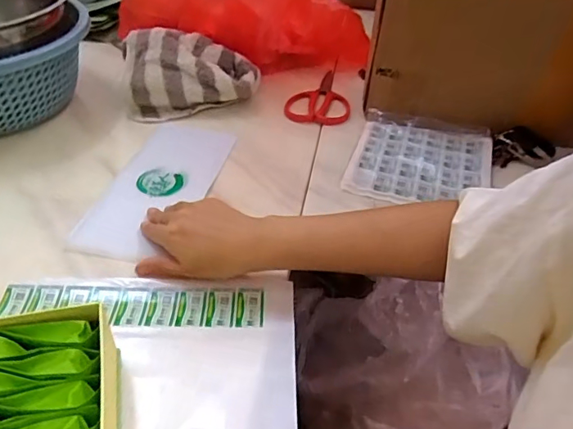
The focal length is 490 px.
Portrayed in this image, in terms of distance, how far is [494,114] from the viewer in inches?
25.75

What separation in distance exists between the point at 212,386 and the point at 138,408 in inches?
2.28

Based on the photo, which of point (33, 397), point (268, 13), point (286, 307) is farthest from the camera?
point (268, 13)

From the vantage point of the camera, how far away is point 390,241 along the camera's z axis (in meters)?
0.435

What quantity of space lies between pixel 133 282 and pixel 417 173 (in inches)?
14.35

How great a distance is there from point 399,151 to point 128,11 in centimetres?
52.2

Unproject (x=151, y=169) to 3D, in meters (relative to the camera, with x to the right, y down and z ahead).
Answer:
(-0.166, -0.055, 0.602)

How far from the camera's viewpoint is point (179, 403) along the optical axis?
0.381 metres

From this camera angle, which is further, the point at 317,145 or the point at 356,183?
the point at 317,145

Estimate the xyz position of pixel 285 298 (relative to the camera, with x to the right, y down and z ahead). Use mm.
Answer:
(-1, 80, 465)

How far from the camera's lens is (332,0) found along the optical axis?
0.965 meters

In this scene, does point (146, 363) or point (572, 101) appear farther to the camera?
point (572, 101)

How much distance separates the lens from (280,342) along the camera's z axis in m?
0.425

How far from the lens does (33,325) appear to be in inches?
14.11

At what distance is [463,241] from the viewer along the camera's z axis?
0.373 m

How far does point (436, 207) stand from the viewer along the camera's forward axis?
0.444m

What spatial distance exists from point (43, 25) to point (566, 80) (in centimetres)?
67.1

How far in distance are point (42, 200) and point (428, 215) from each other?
16.55 inches

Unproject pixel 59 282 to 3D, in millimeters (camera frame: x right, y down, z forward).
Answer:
(-217, 65, 468)

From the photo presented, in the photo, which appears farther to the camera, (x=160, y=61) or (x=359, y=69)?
(x=359, y=69)

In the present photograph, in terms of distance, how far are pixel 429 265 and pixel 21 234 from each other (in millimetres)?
415

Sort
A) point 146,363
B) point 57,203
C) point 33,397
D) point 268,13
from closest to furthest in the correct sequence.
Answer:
point 33,397 < point 146,363 < point 57,203 < point 268,13

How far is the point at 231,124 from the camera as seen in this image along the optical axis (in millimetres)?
710
